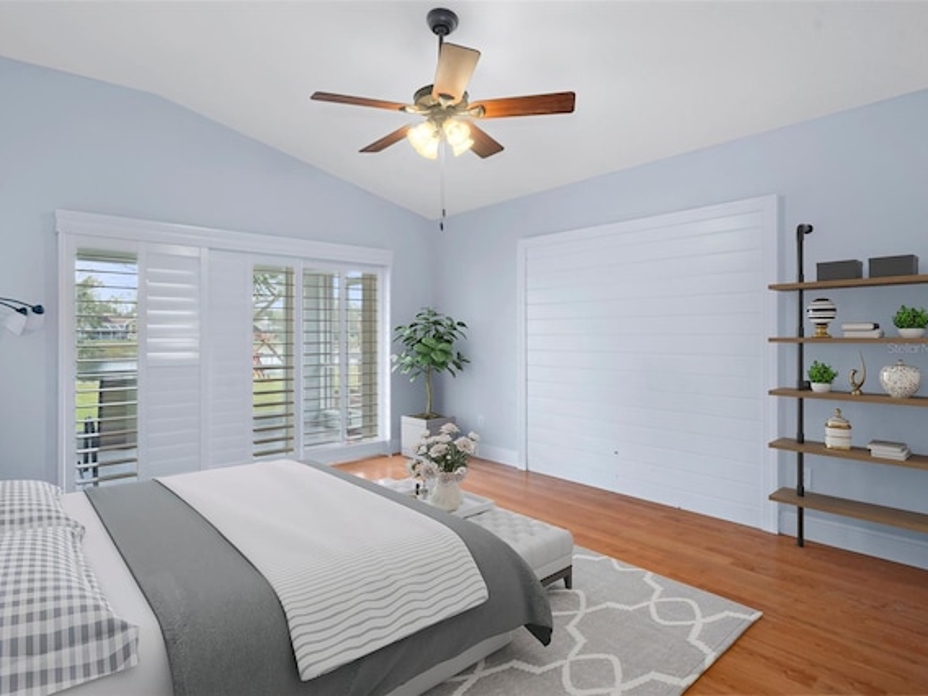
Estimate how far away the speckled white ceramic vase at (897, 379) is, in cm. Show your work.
Opposite edges: (879, 378), (921, 378)
Real size ~ 22.8 cm
Size in pixels = 921 - 879 = 42 px
Focal length ~ 530 px
Depth = focal length * real size / size in pixels = 530 * 22.8 / 42 = 287.7 cm
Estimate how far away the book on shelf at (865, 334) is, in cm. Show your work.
Opposite edges: (841, 335), (883, 333)
Real size ~ 23.3 cm
Size in pixels = sqrt((883 - 841)**2 + (335 - 333)**2) = 42 px
Depth = focal length * real size / size in pixels = 530 * 23.3 / 42 = 294.0 cm
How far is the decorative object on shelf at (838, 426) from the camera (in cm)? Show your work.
Opposite edges: (838, 408), (837, 449)
Real size ~ 24.0 cm
Size in pixels = sqrt((838 - 837)**2 + (449 - 408)**2) = 41 px
Depth = focal length * real size / size in pixels = 530 * 24.0 / 41 = 310.2 cm
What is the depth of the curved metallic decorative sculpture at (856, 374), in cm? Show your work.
Opposite edges: (859, 354), (858, 395)
Real size ~ 24.5 cm
Size in pixels = sqrt((859 - 858)**2 + (395 - 354)**2) = 41 px
Depth = focal length * real size / size in pixels = 530 * 24.5 / 41 = 316.7 cm
